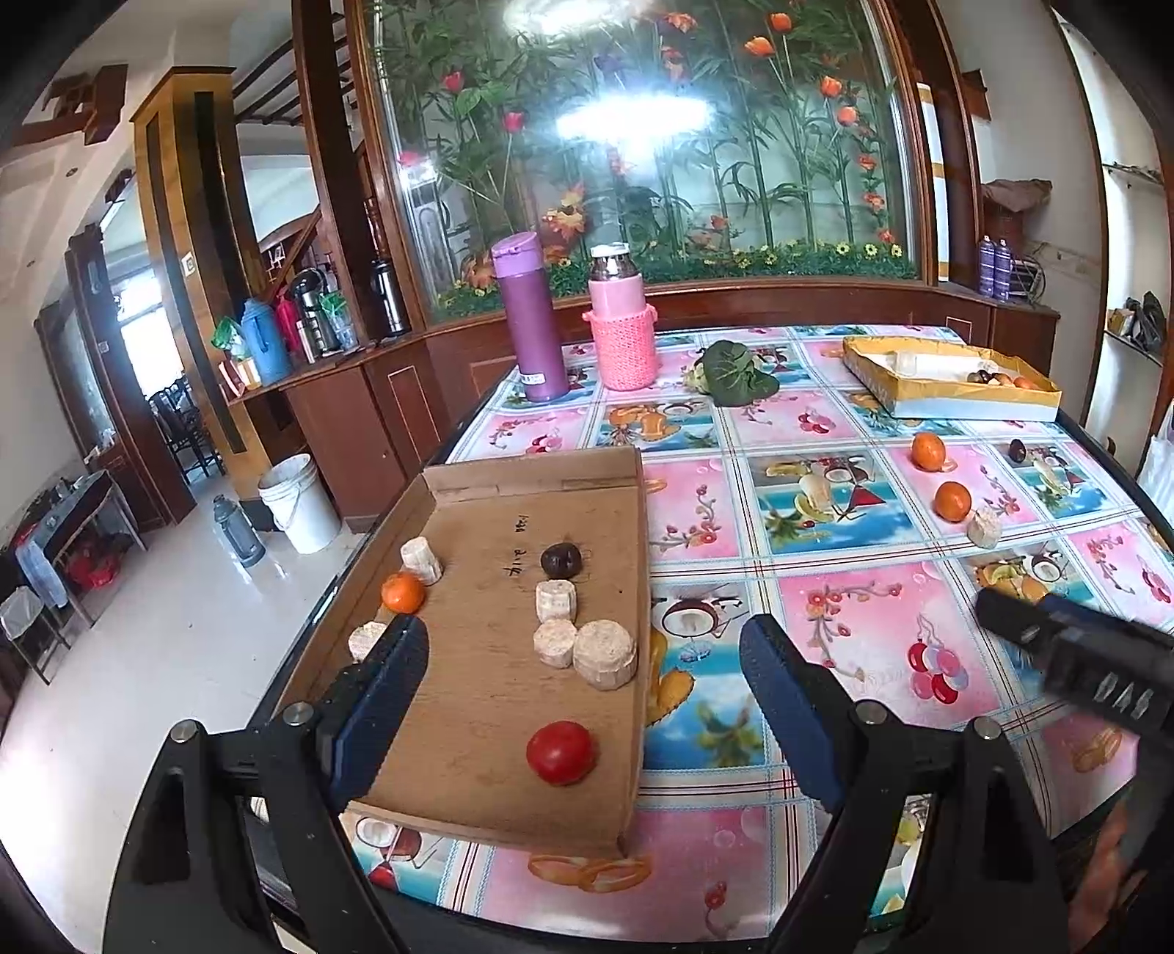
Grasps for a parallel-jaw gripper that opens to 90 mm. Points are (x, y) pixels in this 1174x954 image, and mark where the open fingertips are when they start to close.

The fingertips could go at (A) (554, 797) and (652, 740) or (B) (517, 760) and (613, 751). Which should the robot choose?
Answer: B

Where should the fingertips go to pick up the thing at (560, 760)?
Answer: [[516, 784], [614, 735]]

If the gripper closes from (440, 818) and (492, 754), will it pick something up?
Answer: No

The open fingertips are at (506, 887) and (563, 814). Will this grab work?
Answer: Yes

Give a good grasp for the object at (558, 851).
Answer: [[517, 798], [592, 906]]

